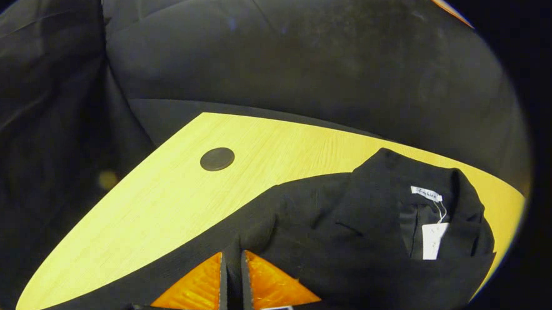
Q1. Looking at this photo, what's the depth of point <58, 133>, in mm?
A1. 382 millimetres

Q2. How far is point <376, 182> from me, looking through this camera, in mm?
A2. 225 millimetres

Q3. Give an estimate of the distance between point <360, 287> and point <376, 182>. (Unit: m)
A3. 0.136 metres

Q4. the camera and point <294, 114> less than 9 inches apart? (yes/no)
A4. no

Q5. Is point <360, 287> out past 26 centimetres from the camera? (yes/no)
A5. no

